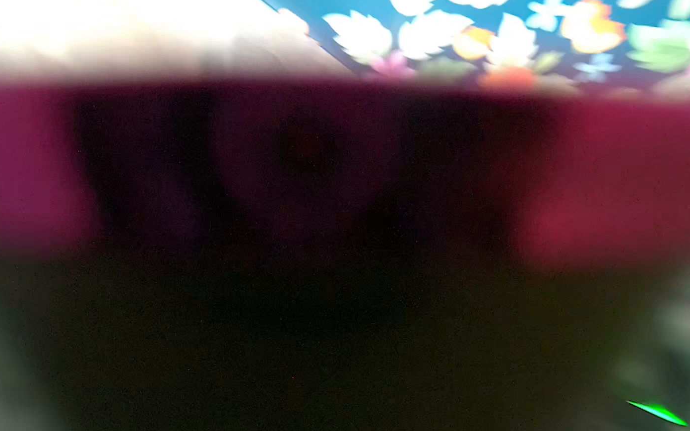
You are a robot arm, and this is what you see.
In this image, the depth of the surface at (576, 68) is roughly 41.0 cm.
The camera depth at the surface at (523, 0) is 35.6 cm.
In terms of distance to the camera, between the surface at (407, 62) and the surface at (526, 6) the larger belongs to the surface at (407, 62).
From the viewpoint of this photo, the surface at (351, 16) is 37.2 cm away.
The camera sees the surface at (517, 47) at a depth of 39.3 cm.
The camera is separated from the surface at (688, 6) by 35.4 cm.
